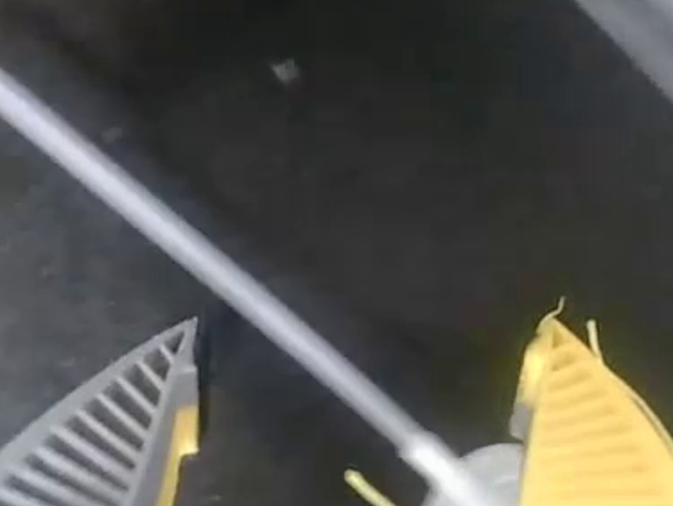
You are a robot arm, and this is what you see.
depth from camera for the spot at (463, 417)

5.5 inches.

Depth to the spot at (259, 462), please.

5.6 inches.

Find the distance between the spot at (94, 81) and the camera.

4.7 inches.

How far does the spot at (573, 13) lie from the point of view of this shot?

4.7 inches.

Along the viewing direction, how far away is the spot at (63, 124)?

4.7 inches.

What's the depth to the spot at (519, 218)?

5.1 inches.

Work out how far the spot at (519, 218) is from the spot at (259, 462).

2.4 inches.

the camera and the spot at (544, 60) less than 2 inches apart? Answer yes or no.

No.

